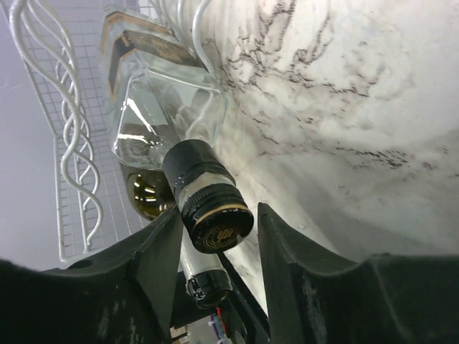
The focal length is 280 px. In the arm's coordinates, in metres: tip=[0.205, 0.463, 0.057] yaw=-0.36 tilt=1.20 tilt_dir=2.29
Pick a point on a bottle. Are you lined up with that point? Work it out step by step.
Bottle: at (166, 104)
Spot straight below the gripper: (286, 195)
Offset right in the image ≈ -0.046 m
Offset up in the image ≈ 0.050 m
Image right, in the arm's axes = (cos(yaw), sin(yaw)) = (cos(-0.36), sin(-0.36)) = (0.936, -0.352)
Image up, in the arm's axes = (-sin(yaw), cos(yaw)) = (0.352, 0.936)
Move = offset right · image right + offset up · image up = -0.046 · (0.936, -0.352) + 0.050 · (0.352, 0.936) = (-0.025, 0.063) m
Goal = tip + move = (0.205, 0.463) + (-0.025, 0.063) = (0.180, 0.526) m
Length of the move = √((-0.025)² + 0.063²) = 0.068 m
Lined up (within 0.02 m)? 0.068 ≥ 0.02, so no
